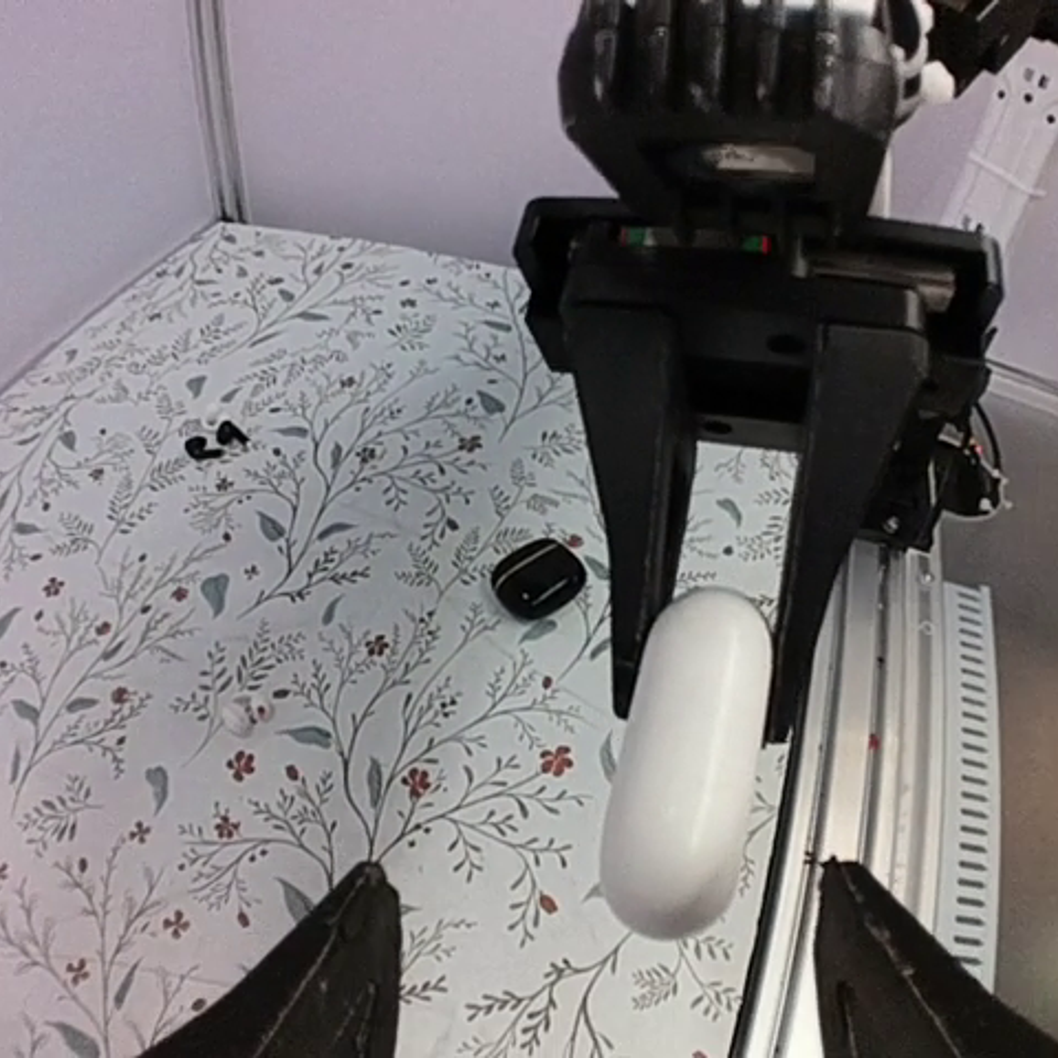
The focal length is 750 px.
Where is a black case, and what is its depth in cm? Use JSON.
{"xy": [536, 578], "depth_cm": 43.7}
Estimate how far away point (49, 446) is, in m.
0.488
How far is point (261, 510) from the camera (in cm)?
47.0
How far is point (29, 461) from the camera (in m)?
0.475
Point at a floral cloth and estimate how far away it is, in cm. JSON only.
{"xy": [87, 664], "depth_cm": 37.2}
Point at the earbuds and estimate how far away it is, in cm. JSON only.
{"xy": [201, 446], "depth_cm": 49.9}
